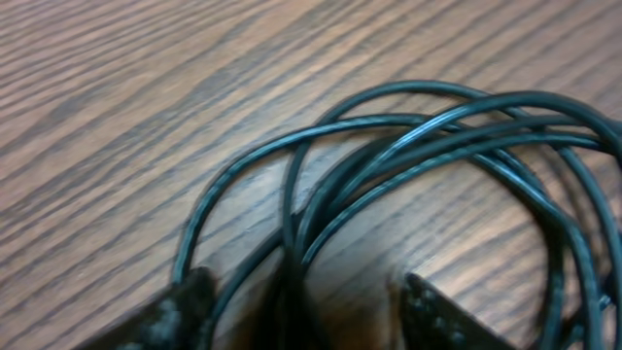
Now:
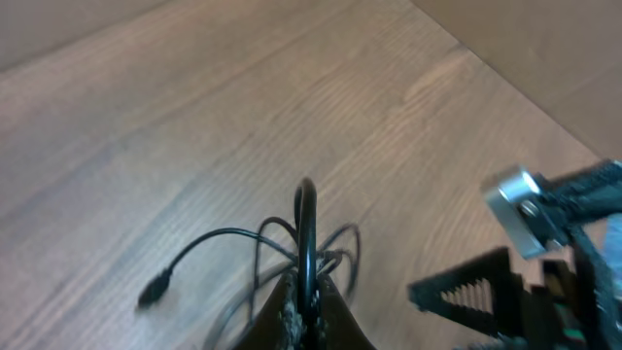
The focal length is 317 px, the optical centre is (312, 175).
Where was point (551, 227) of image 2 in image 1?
moved
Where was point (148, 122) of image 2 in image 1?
out of view
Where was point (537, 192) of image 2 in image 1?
moved
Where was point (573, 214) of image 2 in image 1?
moved
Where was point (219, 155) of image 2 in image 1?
out of view
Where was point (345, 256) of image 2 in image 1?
out of view
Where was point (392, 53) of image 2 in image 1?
out of view
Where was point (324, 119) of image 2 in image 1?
out of view
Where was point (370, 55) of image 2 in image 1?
out of view
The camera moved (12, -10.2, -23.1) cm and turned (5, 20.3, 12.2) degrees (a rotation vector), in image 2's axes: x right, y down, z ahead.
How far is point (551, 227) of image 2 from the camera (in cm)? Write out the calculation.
In image 1: it moved, so can't triangulate
Depth ≈ 14.3 cm
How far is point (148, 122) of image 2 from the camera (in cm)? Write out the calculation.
In image 1: out of view, so can't triangulate
Depth ≈ 40.4 cm
